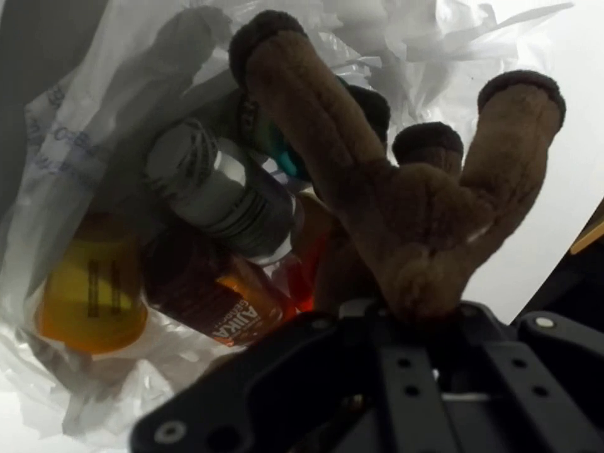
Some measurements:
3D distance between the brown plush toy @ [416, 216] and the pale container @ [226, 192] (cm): 11.3
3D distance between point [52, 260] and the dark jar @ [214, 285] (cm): 7.9
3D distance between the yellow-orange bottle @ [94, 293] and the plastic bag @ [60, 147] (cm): 7.3
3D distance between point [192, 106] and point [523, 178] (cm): 14.8
